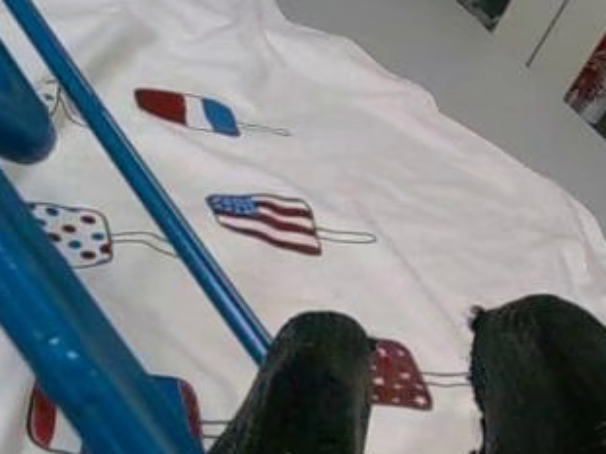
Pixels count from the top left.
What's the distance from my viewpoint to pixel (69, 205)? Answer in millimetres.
296 millimetres
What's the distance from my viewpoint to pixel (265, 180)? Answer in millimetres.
370 millimetres
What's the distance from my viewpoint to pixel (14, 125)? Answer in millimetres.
86 millimetres
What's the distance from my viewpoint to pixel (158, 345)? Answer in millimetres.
258 millimetres
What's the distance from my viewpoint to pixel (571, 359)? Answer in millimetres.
79 millimetres
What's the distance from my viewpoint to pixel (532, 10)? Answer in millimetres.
1039 millimetres
